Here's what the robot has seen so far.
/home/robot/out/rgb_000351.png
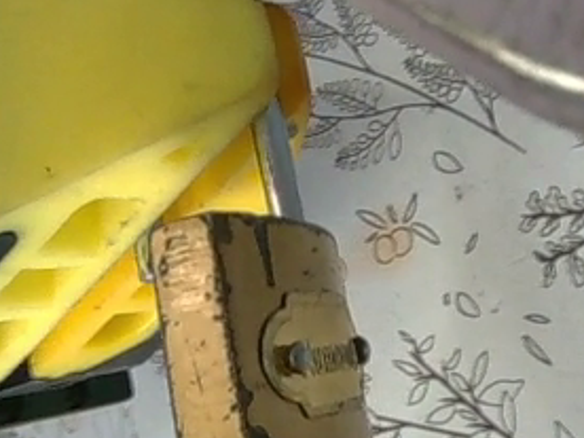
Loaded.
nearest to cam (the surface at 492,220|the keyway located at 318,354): the keyway located at 318,354
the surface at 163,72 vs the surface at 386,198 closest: the surface at 163,72
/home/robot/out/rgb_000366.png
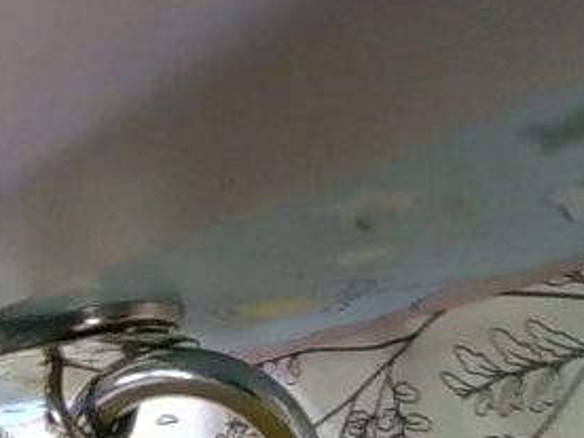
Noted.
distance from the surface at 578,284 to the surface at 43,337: 5.6 cm
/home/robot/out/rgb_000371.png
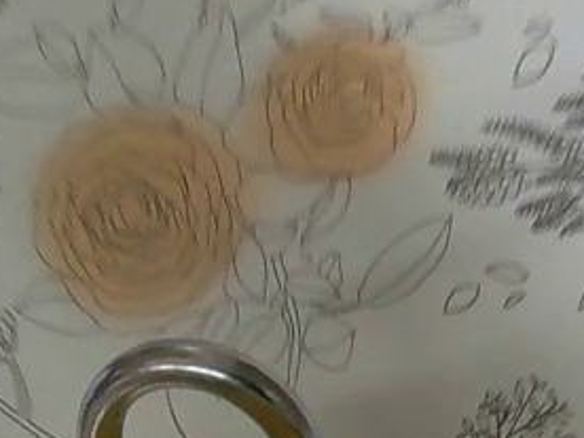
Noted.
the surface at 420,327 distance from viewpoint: 14.0 cm
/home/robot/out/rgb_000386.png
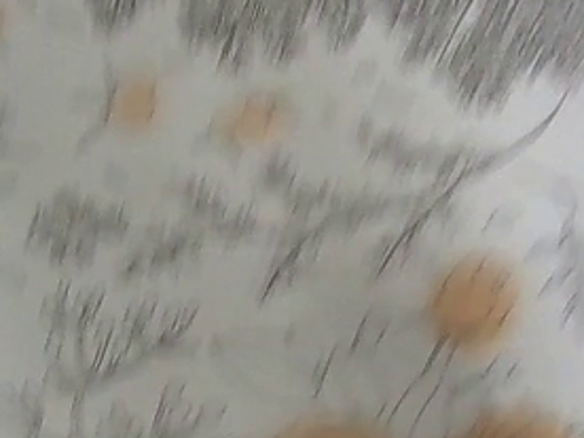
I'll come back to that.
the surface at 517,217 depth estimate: 19.5 cm
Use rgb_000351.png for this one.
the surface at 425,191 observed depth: 13.8 cm
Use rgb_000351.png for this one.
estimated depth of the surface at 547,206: 12.0 cm
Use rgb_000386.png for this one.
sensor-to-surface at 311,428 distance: 18.3 cm
